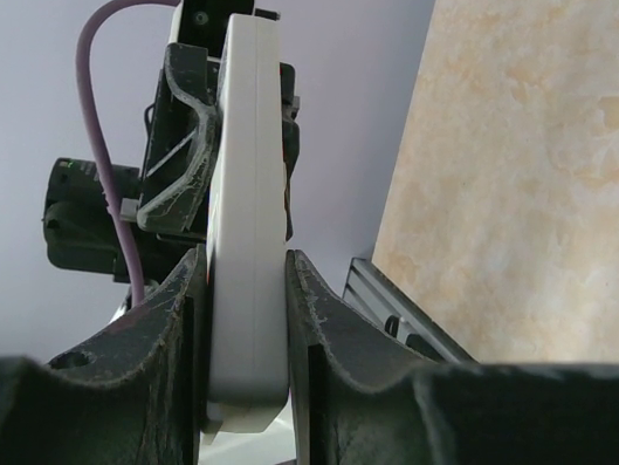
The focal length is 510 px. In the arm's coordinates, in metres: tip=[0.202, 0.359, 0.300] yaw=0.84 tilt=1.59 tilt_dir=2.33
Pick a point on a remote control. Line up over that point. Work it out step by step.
Remote control: at (247, 186)
Spot straight below the gripper: right of the image
Offset right in the image ≈ 0.014 m (measured in the arm's xy plane; from this camera angle, the point appears left of the landing spot)
Offset up in the image ≈ 0.015 m
Image right, in the arm's axes = (cos(yaw), sin(yaw)) = (cos(0.84), sin(0.84)) = (0.667, 0.745)
Image up, in the arm's axes = (-sin(yaw), cos(yaw)) = (-0.745, 0.667)
Move = offset right · image right + offset up · image up = 0.014 · (0.667, 0.745) + 0.015 · (-0.745, 0.667) = (-0.002, 0.020) m
New position = tip + move = (0.202, 0.359) + (-0.002, 0.020) = (0.200, 0.379) m
Distance to move = √((-0.002)² + 0.020²) = 0.02010 m
Already lined up (within 0.02 m)? 0.02010 ≥ 0.02, so no
